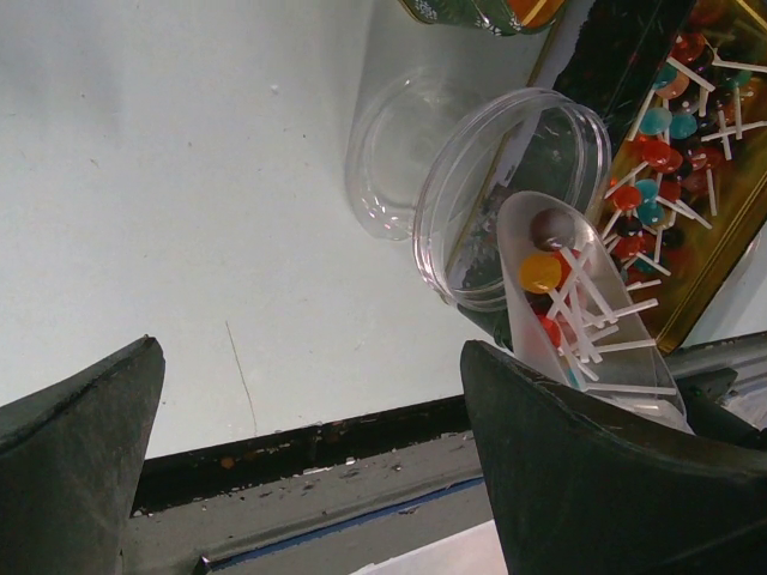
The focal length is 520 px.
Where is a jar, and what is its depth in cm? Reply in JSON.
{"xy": [452, 149], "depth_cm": 16.8}
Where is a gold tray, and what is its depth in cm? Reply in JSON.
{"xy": [755, 176], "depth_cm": 30.0}
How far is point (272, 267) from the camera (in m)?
0.22
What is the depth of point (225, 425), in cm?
25.6
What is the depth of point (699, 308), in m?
0.32
